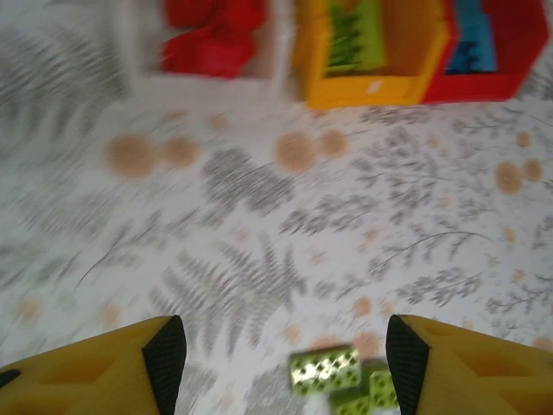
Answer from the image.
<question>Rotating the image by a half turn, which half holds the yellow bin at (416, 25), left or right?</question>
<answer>left</answer>
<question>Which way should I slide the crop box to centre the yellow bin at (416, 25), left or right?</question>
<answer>right</answer>
